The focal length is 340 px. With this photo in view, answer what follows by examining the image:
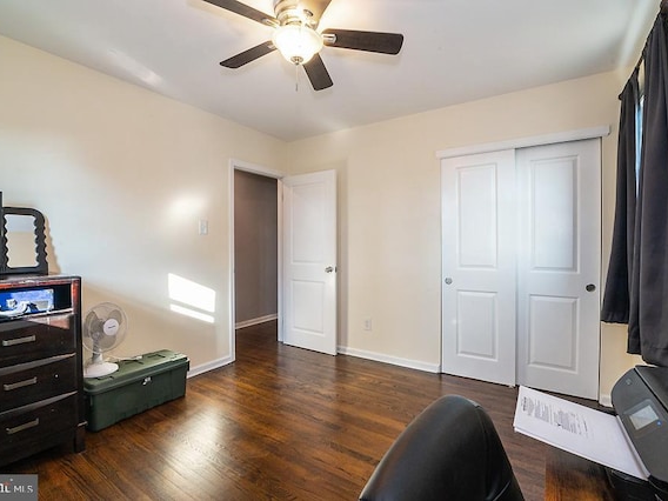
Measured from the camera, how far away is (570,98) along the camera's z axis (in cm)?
262

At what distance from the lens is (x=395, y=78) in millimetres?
2592

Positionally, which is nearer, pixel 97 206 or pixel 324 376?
pixel 97 206

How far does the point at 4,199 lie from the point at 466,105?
11.5 ft

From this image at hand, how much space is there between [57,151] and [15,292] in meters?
1.06

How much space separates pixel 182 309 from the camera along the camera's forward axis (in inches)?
119

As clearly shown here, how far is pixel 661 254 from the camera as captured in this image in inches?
59.2

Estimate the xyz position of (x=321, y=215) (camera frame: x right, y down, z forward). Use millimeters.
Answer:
(-141, -392, 3810)

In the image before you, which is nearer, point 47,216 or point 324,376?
point 47,216

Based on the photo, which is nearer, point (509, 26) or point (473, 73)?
point (509, 26)

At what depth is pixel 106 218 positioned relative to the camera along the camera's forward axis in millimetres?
2519

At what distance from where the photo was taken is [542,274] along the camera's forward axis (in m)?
2.77

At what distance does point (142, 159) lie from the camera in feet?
9.00

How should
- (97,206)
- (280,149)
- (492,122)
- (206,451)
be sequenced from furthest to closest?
(280,149) > (492,122) > (97,206) > (206,451)

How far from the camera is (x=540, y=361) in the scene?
9.19ft

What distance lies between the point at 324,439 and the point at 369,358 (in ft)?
5.05

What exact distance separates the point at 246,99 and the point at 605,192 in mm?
2968

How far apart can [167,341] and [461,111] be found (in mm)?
3313

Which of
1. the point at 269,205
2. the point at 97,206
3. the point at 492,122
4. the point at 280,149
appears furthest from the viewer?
the point at 269,205

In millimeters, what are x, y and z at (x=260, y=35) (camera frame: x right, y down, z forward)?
(-455, -1328, 2084)

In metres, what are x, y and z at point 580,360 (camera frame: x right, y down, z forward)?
(1.93, 0.86, 2.64)

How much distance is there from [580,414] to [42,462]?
8.29ft

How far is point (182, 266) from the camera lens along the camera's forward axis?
304 centimetres
